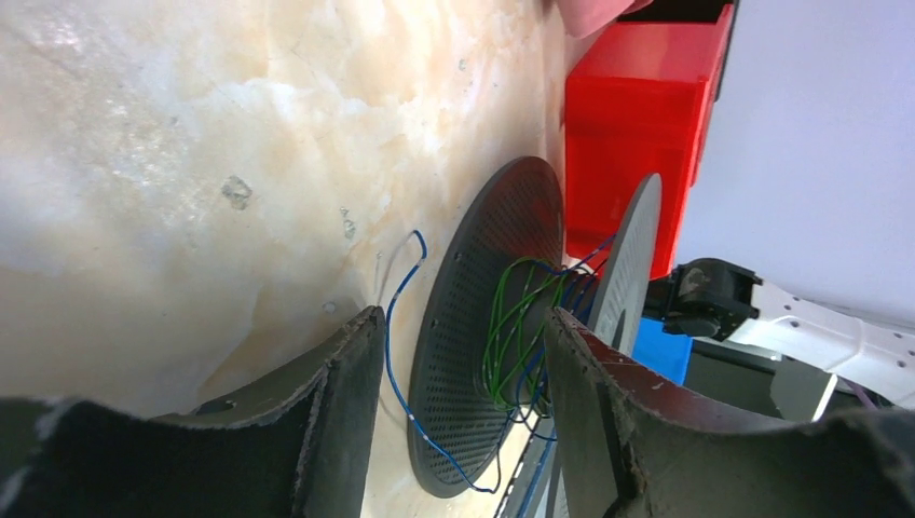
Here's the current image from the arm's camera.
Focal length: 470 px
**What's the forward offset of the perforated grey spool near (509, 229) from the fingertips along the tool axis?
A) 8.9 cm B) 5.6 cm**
A

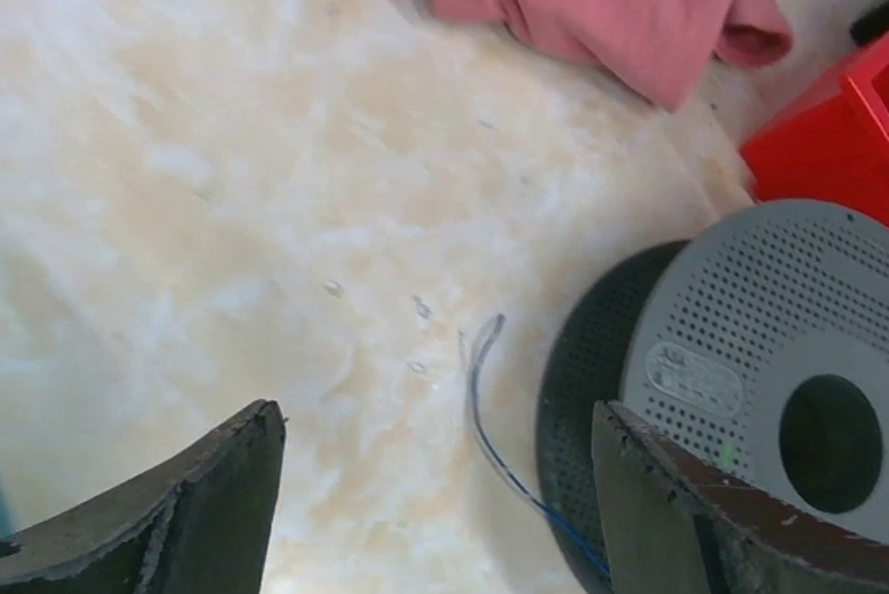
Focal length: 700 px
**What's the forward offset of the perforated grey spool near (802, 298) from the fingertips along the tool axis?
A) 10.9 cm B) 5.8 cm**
A

